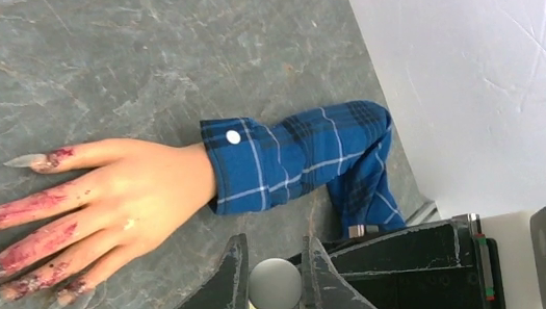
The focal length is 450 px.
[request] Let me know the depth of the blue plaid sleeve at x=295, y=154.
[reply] The blue plaid sleeve at x=295, y=154 sits about 0.454 meters away.
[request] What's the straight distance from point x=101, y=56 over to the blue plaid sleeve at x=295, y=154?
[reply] Approximately 0.197 meters.
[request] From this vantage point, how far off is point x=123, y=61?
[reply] Depth: 0.390 meters.
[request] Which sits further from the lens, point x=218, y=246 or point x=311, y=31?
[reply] Point x=311, y=31 is further away.
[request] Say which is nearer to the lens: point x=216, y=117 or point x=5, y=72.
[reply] Point x=5, y=72 is nearer the lens.
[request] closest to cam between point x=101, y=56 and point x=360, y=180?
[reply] Point x=101, y=56 is nearer the lens.
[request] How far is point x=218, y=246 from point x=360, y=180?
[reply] About 0.217 meters apart.
